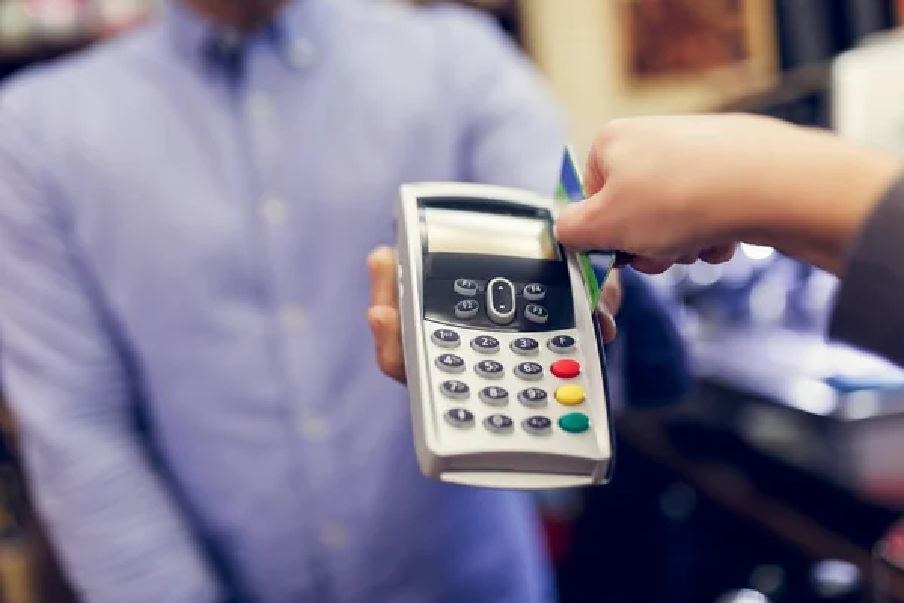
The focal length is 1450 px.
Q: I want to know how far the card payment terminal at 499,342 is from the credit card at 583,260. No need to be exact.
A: 6 cm
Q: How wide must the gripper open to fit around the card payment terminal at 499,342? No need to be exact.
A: 10 cm
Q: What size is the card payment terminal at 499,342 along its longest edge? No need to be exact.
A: 16 cm
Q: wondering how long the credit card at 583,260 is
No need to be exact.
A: 8 cm
